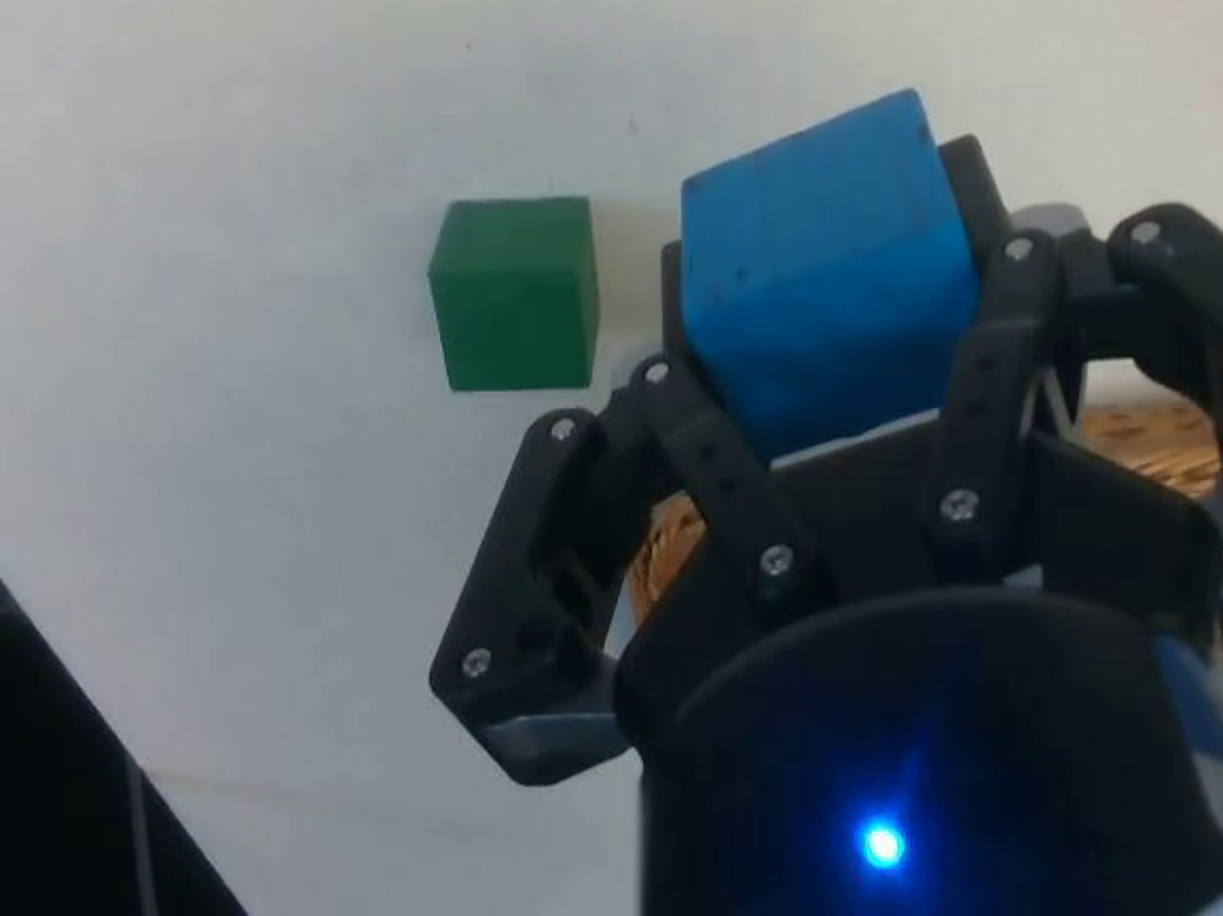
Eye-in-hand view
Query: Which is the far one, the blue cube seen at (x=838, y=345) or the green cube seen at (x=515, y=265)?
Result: The green cube
